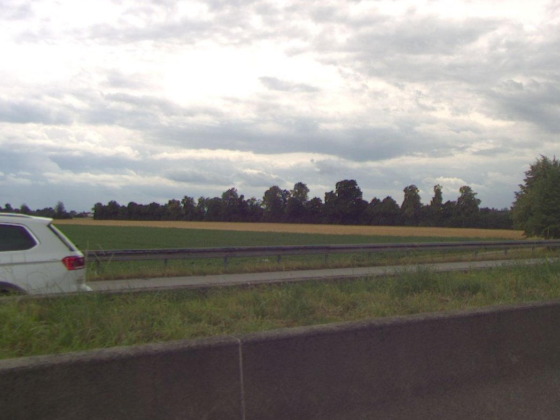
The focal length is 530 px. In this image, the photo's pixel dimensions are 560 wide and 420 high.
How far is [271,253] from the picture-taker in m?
7.07

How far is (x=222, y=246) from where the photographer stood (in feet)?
22.1

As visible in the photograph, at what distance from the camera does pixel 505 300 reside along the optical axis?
387cm

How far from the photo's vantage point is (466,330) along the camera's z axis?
11.5ft

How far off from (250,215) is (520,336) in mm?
4106

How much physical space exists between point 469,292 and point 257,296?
1837 millimetres

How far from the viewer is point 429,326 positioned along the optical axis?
10.8 ft

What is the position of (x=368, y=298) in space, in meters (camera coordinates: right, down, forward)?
(0.69, 0.66, 4.10)

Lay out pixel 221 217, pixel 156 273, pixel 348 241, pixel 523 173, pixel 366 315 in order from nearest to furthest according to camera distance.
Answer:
pixel 366 315 → pixel 156 273 → pixel 221 217 → pixel 348 241 → pixel 523 173

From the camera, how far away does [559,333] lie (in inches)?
154

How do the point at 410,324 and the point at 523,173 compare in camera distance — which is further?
the point at 523,173

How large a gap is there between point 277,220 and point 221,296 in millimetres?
3519

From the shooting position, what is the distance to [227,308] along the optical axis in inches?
145

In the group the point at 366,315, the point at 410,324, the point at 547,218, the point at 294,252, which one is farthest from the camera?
the point at 547,218

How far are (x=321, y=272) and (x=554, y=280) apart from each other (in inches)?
91.8

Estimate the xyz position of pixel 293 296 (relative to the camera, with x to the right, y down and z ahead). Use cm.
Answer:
(9, 62, 390)

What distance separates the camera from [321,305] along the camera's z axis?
12.7 feet

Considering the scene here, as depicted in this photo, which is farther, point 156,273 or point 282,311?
point 156,273

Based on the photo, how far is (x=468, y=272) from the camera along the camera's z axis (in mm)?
5200

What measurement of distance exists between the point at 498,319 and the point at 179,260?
3873mm

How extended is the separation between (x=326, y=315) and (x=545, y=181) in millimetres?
45530

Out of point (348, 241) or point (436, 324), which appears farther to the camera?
point (348, 241)

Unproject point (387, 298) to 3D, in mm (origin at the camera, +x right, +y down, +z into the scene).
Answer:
(834, 657, 4078)
